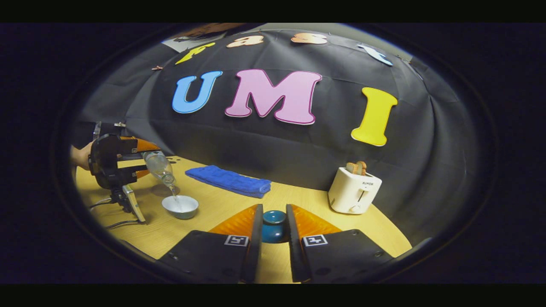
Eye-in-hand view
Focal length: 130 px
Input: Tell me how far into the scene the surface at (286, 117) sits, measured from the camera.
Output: The distance between the camera and the surface at (286, 117) comes out to 47.0 centimeters.
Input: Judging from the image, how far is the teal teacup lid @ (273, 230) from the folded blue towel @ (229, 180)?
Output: The actual distance between the teal teacup lid @ (273, 230) and the folded blue towel @ (229, 180) is close to 39.5 centimeters.
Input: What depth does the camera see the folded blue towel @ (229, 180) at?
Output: The estimated depth of the folded blue towel @ (229, 180) from the camera is 46.8 centimeters.
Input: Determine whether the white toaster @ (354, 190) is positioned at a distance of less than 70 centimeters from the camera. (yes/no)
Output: yes
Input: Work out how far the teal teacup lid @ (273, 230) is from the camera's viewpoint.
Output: The image puts the teal teacup lid @ (273, 230) at a depth of 11.1 centimeters.
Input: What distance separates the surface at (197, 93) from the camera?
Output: The distance between the camera and the surface at (197, 93) comes out to 48.6 centimeters.
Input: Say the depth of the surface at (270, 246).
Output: From the viewpoint of this photo, the surface at (270, 246) is 19.5 centimeters away.
